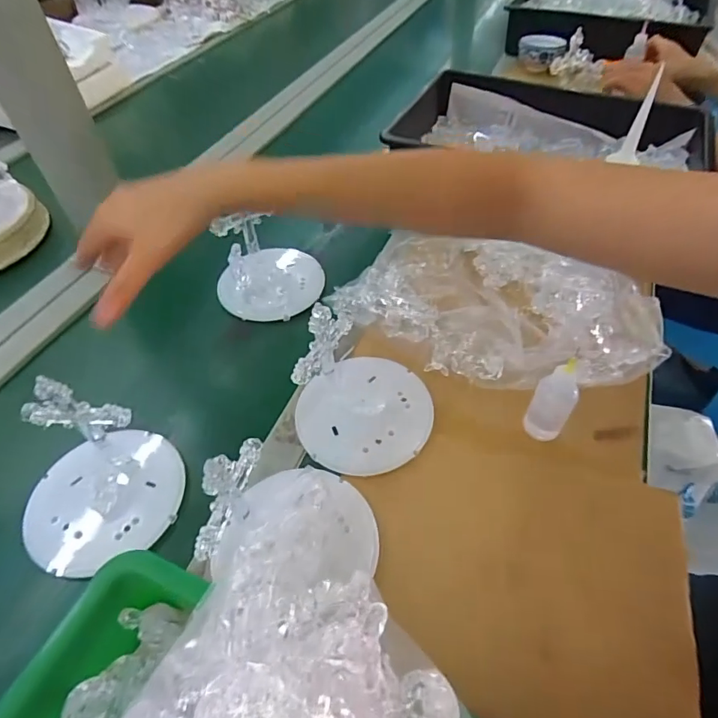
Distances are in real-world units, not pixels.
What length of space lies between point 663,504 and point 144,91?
1.13m

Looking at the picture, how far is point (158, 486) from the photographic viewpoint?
414 mm

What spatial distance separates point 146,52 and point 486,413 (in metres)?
1.14

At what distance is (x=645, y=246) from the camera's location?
0.900 ft

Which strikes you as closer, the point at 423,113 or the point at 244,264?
the point at 244,264

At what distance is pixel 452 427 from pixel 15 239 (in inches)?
24.18

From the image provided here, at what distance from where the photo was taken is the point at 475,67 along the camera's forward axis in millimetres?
1241

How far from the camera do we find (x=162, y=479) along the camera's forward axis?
0.42 m

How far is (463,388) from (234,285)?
296 millimetres

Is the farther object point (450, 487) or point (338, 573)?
point (450, 487)

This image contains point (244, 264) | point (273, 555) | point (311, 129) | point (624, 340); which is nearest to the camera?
point (273, 555)

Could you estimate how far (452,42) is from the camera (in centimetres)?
120.0

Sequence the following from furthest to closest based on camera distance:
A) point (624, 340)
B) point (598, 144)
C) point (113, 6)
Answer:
point (113, 6)
point (598, 144)
point (624, 340)

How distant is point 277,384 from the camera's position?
2.189 ft

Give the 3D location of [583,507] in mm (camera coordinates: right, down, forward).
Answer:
(193, 128, 387)

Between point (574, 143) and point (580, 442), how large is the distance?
53.7 cm

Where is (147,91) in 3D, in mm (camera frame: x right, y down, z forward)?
(-434, -552, 983)

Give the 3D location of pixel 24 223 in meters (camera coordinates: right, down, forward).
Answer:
(-0.446, -0.180, 0.638)

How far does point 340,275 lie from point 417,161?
0.28 metres

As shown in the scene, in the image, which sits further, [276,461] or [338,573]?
[276,461]

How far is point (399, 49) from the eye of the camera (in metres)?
1.09

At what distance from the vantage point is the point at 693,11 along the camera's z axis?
3.204 ft

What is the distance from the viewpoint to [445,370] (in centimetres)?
47.5
